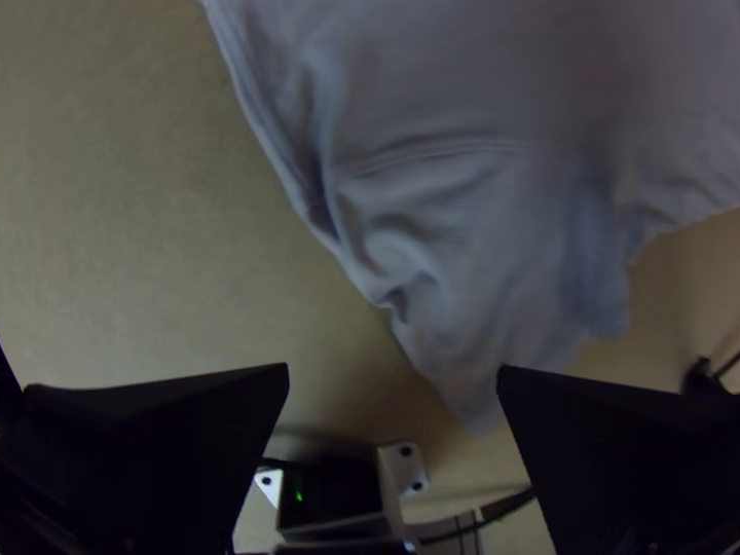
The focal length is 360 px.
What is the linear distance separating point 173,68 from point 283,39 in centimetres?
6.1

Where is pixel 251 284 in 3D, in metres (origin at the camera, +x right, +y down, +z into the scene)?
(-0.060, 0.003, 0.173)

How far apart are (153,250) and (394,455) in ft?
0.612

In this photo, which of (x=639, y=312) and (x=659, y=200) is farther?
(x=639, y=312)

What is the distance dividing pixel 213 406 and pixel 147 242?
0.137 m

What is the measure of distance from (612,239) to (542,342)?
2.97 inches

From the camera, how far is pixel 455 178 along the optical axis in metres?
0.163

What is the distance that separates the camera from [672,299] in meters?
0.202

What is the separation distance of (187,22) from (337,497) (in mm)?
276

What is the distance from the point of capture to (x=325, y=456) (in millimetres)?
204

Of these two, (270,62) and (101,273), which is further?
(101,273)

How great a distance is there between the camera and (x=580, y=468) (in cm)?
5.8

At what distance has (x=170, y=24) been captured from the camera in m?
0.132

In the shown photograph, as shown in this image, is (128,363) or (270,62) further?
(128,363)

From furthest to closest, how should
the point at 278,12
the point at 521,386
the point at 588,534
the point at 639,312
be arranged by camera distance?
the point at 639,312 → the point at 278,12 → the point at 521,386 → the point at 588,534

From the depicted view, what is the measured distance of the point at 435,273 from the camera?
17.3 cm

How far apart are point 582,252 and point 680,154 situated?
5.00 inches

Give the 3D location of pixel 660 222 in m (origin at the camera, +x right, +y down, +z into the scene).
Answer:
(0.195, -0.039, 0.179)

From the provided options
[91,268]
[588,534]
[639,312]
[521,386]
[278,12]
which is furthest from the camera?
[639,312]

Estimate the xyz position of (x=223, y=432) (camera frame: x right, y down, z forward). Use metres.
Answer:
(-0.033, 0.034, 0.069)

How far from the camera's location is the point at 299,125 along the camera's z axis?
0.151 meters

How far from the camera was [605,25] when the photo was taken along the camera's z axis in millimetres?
146

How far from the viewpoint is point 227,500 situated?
0.224ft
